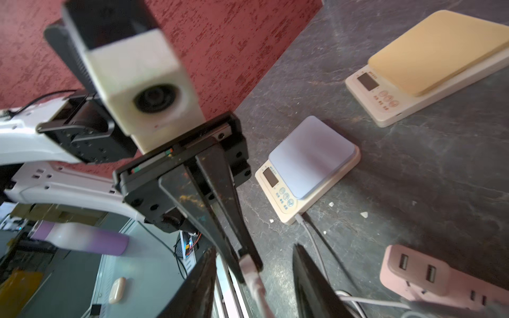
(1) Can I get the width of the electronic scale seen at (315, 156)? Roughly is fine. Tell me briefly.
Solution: Looks like 171 mm.
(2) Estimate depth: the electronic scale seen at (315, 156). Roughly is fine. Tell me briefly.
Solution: 317 mm.
